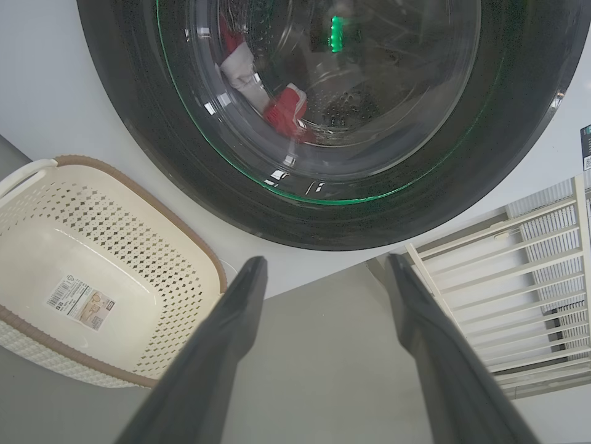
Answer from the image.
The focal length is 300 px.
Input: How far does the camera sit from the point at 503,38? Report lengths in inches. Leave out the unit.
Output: 10.9
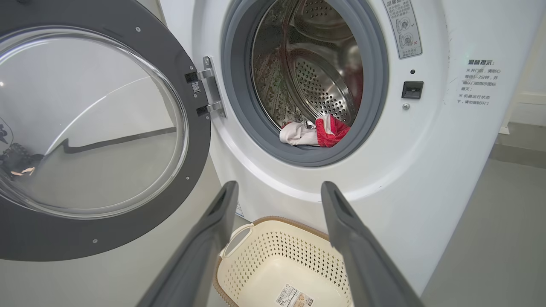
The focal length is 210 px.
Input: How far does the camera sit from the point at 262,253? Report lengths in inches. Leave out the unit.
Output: 23.9
